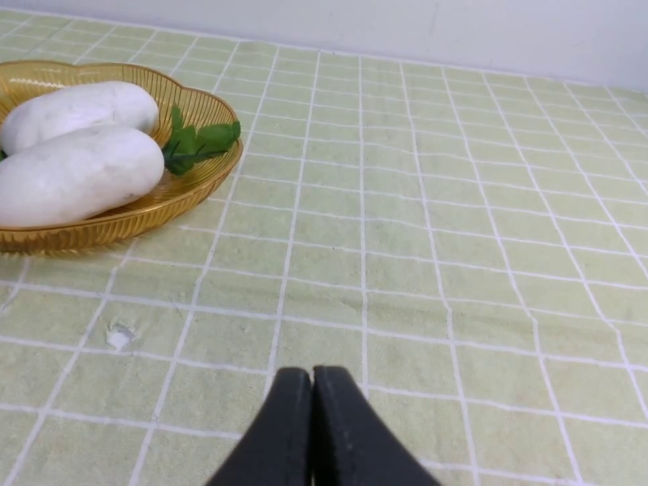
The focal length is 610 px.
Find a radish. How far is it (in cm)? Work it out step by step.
Location: (79, 106)
Edges: (0, 127), (156, 102)
Size in the image = √((156 - 0)² + (127 - 102)²) = 158 px
Physical size ≈ 11.3 cm
Distance = focal length · physical size / size in the image = 610 · 11.3 / 158 = 43.6 cm
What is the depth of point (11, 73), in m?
0.49
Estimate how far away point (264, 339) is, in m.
0.33
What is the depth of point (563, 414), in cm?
30.7
